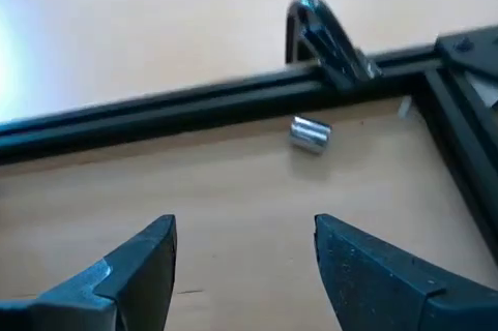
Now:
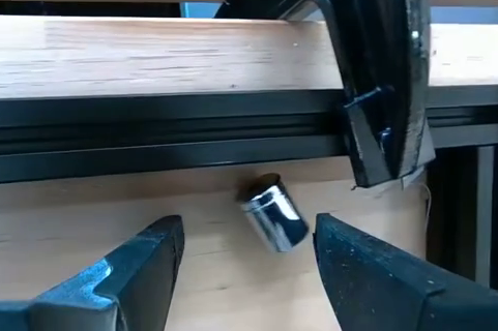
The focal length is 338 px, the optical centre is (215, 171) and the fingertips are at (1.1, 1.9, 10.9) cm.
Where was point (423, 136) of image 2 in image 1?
[369, 63]
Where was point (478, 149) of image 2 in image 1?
[425, 72]
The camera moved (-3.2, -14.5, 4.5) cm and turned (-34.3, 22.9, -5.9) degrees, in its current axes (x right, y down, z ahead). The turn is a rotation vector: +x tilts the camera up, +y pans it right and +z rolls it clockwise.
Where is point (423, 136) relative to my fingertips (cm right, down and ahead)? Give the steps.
Match in image 1: (369, 63)
Lens distortion: small
Corrected for the turn = (369, 63) rotated by (34.3, -22.9, 5.9) degrees = (281, -201)
Shift in y = -201 − 136 = -337 px
Pixels from centre = -201 − 171 = -372 px
Depth = (focal length × move down − pixels from centre × move ahead) ÷ shift = (338 × (-14.5) − (-372) × 4.5) ÷ (-337) = (-4901 − (-1674)) ÷ (-337) = -3227 ÷ (-337) = 9.6 cm
Right of the camera = (x − centre x) × depth ÷ focal length = (423 − 215) × 9.6 ÷ 338 = 5.9 cm
Down from the camera = (y − centre y) × depth ÷ focal length = (136 − 171) × 9.6 ÷ 338 = -1.0 cm
From the fingertips = (right, down, depth) − fingertips = (5.9, -1.0, 9.6) − (1.1, 1.9, 10.9) = (4.8, -2.9, -1.3) cm
Between the fingers? no
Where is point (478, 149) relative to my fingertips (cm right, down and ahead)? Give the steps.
Match in image 1: (425, 72)
Lens distortion: small
Corrected for the turn = (425, 72) rotated by (34.3, -22.9, 5.9) degrees = (334, -158)
Shift in y = -158 − 149 = -307 px
Pixels from centre = -158 − 171 = -329 px
Depth = (focal length × move down − pixels from centre × move ahead) ÷ shift = (338 × (-14.5) − (-329) × 4.5) ÷ (-307) = (-4901 − (-1480.5)) ÷ (-307) = -3420.5 ÷ (-307) = 11.1 cm
Right of the camera ≈ 8.8 cm
Down from the camera ≈ -0.7 cm
From the fingertips = (right, down, depth) − fingertips = (8.8, -0.7, 11.1) − (1.1, 1.9, 10.9) = (7.7, -2.6, 0.2) cm
Between the fingers? no
